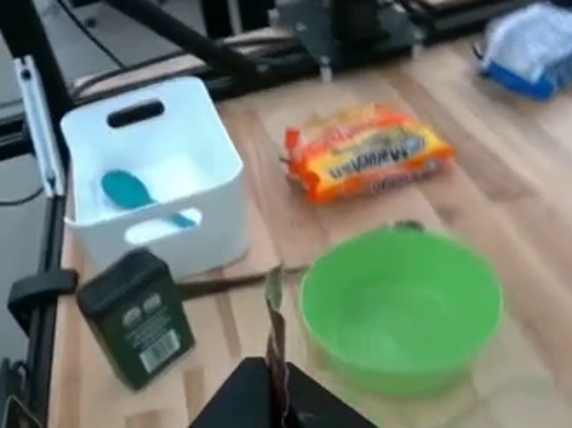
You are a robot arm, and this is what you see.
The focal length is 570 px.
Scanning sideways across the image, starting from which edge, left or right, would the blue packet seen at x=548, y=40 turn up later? Left
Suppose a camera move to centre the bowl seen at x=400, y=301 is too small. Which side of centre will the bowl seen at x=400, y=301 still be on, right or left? Right
